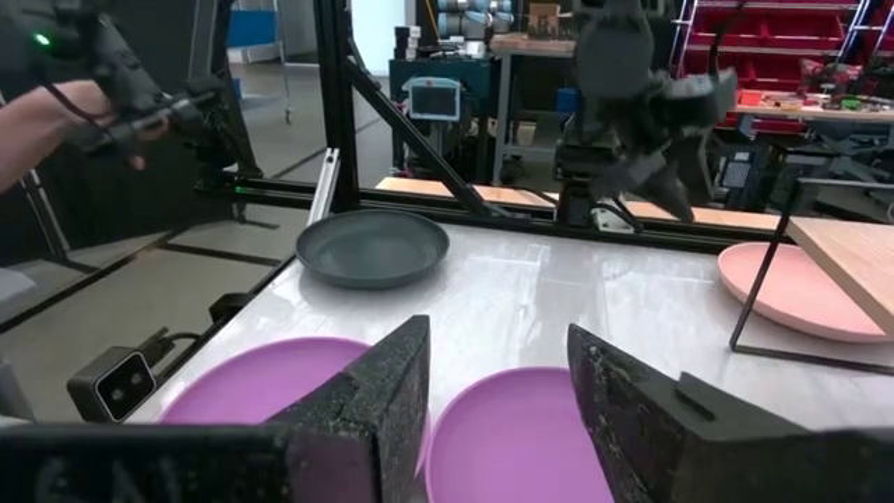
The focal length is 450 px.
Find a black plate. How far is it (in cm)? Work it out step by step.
Pixel: (373, 249)
Edges: (296, 249), (447, 249)
Apparent size = 447 - 296 = 151 px
Physical size: about 19.1 cm
Depth = focal length * physical size / apparent size = 450 * 19.1 / 151 = 56.9 cm
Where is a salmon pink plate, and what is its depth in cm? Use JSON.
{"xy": [802, 301], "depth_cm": 51.9}
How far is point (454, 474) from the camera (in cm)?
30.9
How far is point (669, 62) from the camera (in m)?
3.770
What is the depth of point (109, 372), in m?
0.347
